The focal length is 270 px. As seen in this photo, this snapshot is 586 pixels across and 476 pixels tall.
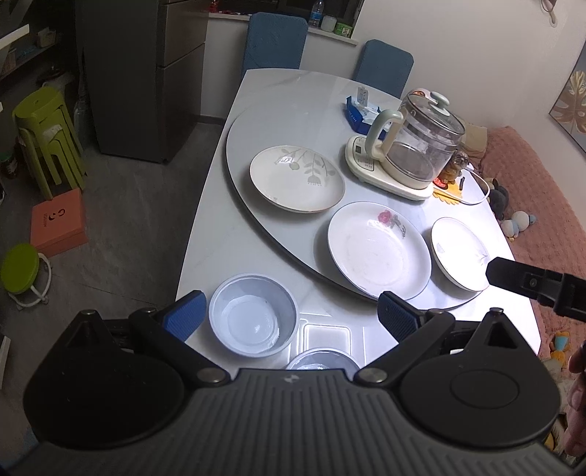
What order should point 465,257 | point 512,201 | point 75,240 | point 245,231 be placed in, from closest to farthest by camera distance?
point 245,231 < point 465,257 < point 75,240 < point 512,201

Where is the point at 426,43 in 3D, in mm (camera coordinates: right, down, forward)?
(904, -1253, 1367)

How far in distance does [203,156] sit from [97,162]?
748 millimetres

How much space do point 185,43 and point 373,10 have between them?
1.153 metres

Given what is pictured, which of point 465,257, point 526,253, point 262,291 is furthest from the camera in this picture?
point 526,253

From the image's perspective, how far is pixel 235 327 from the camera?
37.5cm

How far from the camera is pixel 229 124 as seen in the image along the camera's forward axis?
666 millimetres

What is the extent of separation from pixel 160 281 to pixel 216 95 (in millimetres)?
1350

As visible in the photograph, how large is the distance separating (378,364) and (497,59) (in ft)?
7.660

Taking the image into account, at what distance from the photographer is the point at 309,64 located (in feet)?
5.226

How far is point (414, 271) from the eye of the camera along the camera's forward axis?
448 mm

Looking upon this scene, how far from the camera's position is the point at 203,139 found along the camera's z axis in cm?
181.7

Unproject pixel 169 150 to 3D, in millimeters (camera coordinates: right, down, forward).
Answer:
(-759, -498, 1543)

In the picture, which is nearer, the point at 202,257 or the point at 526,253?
the point at 202,257

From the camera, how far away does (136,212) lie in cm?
134.1

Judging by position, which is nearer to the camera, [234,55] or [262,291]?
[262,291]

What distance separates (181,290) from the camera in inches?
15.29

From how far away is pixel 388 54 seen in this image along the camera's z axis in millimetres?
1427

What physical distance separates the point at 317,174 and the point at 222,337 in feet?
1.244

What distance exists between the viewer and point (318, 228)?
49.2cm

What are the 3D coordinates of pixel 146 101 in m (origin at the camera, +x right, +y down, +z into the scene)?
(-0.778, -0.693, 1.213)

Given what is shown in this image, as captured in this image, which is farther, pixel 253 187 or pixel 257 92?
pixel 257 92

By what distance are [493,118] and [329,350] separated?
2.363m
